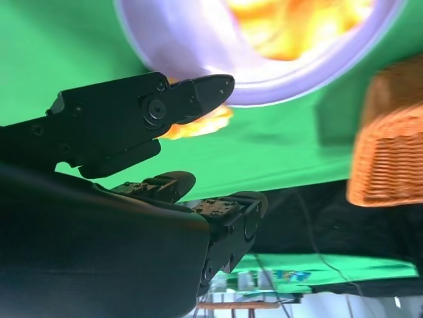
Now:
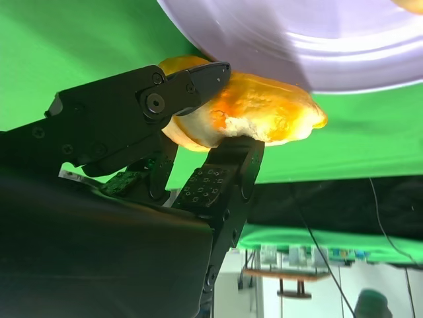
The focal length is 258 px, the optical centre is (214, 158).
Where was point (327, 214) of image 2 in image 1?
[269, 237]
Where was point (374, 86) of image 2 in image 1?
[264, 102]
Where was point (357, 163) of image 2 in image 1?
[277, 174]
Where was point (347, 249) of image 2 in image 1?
[288, 270]
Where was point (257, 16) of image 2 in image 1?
[188, 55]
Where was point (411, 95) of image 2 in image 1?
[294, 113]
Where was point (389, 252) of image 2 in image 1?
[324, 270]
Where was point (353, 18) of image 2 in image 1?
[244, 59]
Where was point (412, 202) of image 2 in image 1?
[336, 222]
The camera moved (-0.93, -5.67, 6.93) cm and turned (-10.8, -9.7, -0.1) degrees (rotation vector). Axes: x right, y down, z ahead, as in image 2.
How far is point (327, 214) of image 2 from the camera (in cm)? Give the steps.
Same point in image 1: (269, 237)
Lens distortion: small
Corrected for the turn = (269, 237) rotated by (10.8, 9.7, 0.1) degrees = (314, 189)
Parallax in y = 189 - 214 = -25 px
Pixels from centre = 189 - 158 = 31 px
Depth = (focal length * move down - pixels from centre * move ahead) / parallax = (258 * (-5.67) - 31 * 6.93) / (-25) = (-1462.86 - 214.83) / (-25) = -1677.69 / (-25) = 67.1 cm
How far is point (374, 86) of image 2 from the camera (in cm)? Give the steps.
Same point in image 1: (264, 102)
Lens distortion: small
Corrected for the turn = (264, 102) rotated by (10.8, 9.7, 0.1) degrees = (316, 44)
Parallax in x = 316 - 374 = -58 px
Pixels from centre = 316 - 214 = 102 px
Depth = (focal length * move right - pixels from centre * move ahead) / parallax = (258 * (-0.93) - 102 * 6.93) / (-58) = (-239.94 - 706.86) / (-58) = -946.8 / (-58) = 16.3 cm
